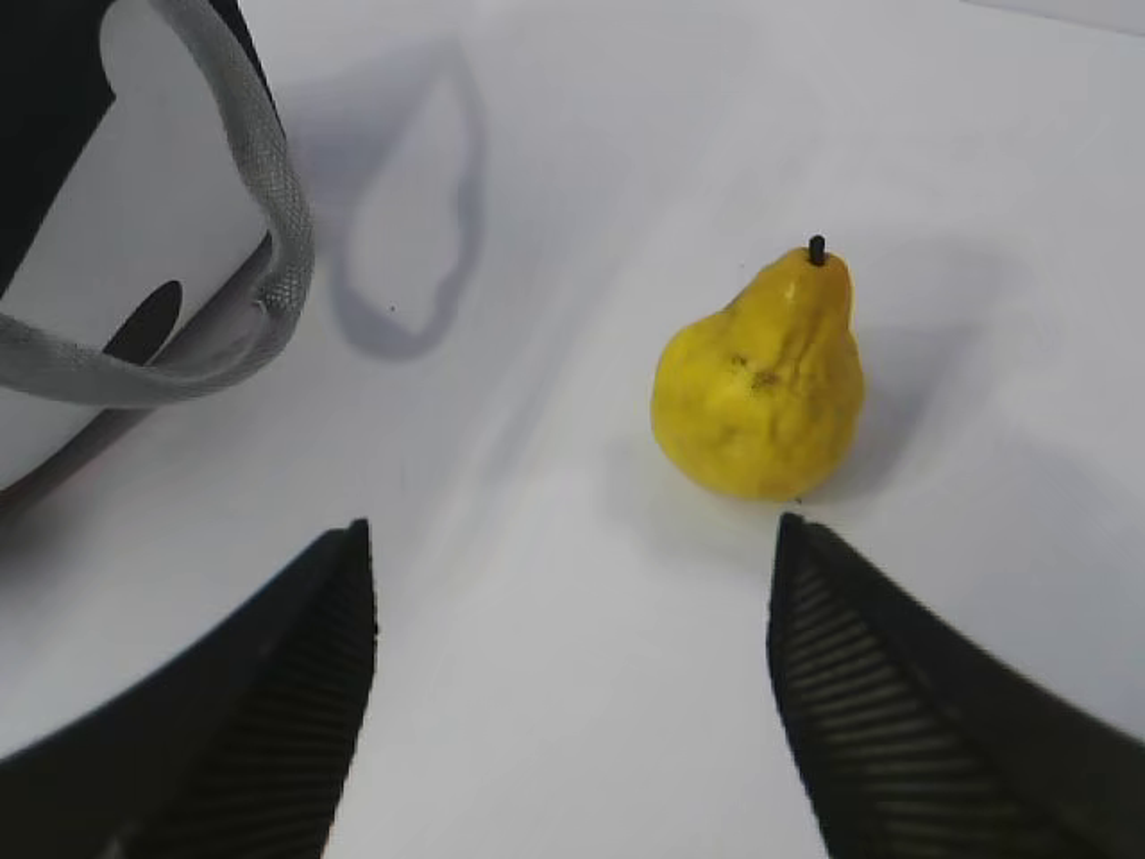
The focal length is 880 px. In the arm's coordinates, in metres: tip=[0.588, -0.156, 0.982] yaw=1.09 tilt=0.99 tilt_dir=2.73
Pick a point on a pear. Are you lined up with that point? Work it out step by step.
Pear: pixel (761, 385)
Going straight down, the gripper lands at: (618, 788)
Error right in the picture ≈ 0.052 m
Error up in the picture ≈ 0.104 m
Picture right, in the arm's axes = (cos(yaw), sin(yaw)) = (cos(1.09), sin(1.09)) = (0.462, 0.887)
Picture up, in the arm's axes = (-sin(yaw), cos(yaw)) = (-0.887, 0.462)
Move = error right * picture right + error up * picture up = 0.052 * (0.462, 0.887) + 0.104 * (-0.887, 0.462) = (-0.068, 0.094) m
Goal = tip + move = (0.588, -0.156) + (-0.068, 0.094) = (0.520, -0.062) m
Distance to move = sqrt((-0.068)^2 + 0.094^2) = 0.116 m
Lined up (within 0.02 m)? 0.116 >= 0.02, so no
